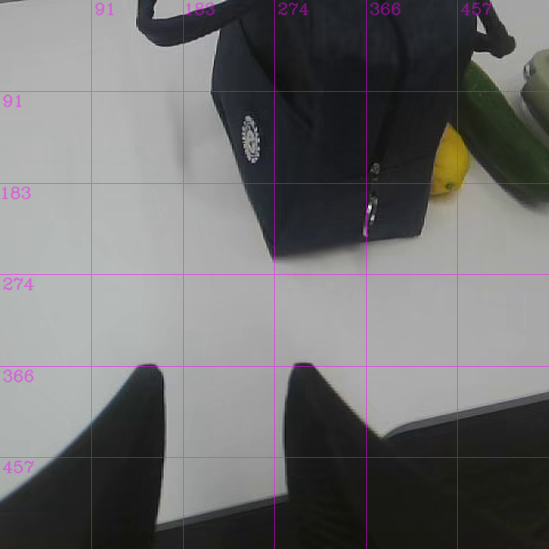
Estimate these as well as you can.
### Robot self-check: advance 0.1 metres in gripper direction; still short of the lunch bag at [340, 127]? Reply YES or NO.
YES.

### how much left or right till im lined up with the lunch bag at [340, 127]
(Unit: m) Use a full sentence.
The side-to-side move that centers the gripper on the lunch bag at [340, 127] is 0.073 metres right.

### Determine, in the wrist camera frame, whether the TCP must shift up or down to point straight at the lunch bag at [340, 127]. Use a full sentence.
Aiming the end effector at the lunch bag at [340, 127] requires, in the camera image, a move up.

